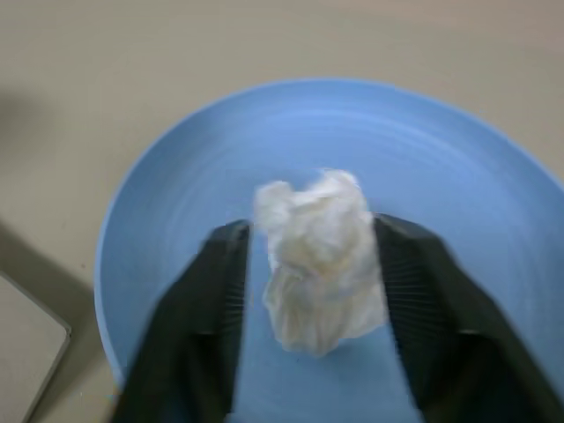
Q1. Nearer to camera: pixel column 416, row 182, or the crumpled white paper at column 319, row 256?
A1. The crumpled white paper at column 319, row 256.

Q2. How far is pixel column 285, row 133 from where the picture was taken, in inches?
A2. 7.6 in.

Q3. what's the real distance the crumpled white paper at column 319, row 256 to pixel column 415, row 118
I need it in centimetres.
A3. 12.7 cm.

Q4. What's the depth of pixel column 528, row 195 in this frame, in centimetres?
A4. 16.0 cm.

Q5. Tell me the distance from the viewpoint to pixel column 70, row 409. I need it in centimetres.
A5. 11.9 cm.

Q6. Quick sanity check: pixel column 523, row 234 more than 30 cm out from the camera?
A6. No.

